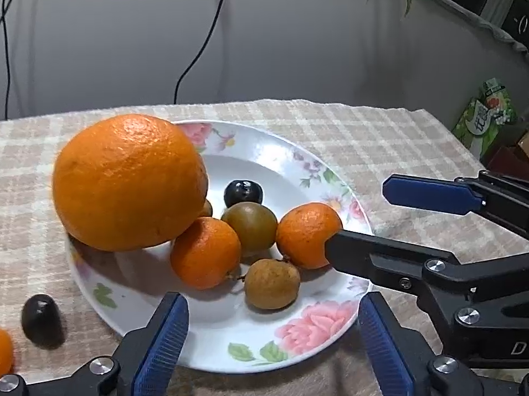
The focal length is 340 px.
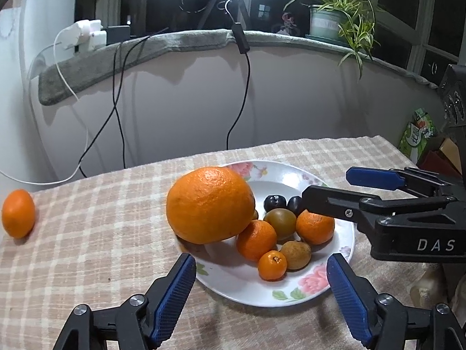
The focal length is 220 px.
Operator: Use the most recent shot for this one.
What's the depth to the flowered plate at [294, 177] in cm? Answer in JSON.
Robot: {"value_cm": 26.6}
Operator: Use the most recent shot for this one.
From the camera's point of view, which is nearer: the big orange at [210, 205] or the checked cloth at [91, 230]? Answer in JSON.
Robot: {"value": "big orange"}
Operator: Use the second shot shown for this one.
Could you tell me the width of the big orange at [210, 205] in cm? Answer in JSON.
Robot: {"value_cm": 6.9}
